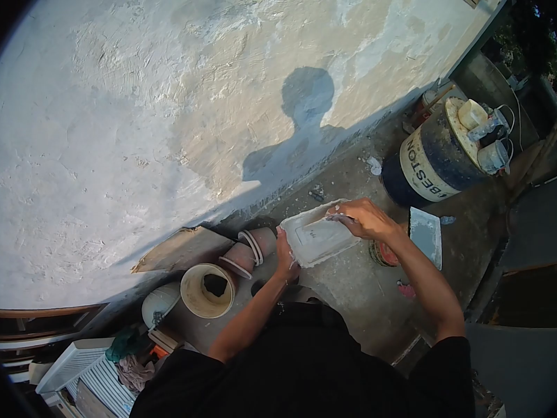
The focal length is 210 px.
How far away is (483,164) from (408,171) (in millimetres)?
604

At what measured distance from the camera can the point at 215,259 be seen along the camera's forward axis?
4.290 ft

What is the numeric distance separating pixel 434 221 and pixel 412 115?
4.932ft

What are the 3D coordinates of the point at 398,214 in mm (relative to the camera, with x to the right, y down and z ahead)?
(998, 45, 1586)

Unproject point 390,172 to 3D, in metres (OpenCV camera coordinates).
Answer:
(0.918, -0.301, 1.576)

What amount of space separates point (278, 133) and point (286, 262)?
0.476 meters

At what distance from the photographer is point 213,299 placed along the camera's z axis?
1368 millimetres

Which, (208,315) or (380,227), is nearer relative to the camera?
(380,227)

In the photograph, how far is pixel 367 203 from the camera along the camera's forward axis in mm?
369

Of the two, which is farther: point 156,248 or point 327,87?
point 156,248

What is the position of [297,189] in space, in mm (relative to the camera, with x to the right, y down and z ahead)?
(141, -143, 1553)

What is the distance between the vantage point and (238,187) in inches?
35.02

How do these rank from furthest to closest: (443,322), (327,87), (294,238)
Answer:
1. (327,87)
2. (294,238)
3. (443,322)

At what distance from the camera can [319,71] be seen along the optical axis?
531mm

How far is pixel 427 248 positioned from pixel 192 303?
148.9 cm

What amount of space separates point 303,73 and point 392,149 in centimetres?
163.2

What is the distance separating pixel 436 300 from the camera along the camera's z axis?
27.9 centimetres

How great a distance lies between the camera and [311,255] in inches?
19.07

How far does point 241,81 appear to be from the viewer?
1.320 ft

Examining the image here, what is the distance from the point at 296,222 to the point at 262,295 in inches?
7.22

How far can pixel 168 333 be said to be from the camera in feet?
4.024

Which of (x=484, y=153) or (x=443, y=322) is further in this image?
(x=484, y=153)

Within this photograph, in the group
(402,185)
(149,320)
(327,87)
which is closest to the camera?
(327,87)
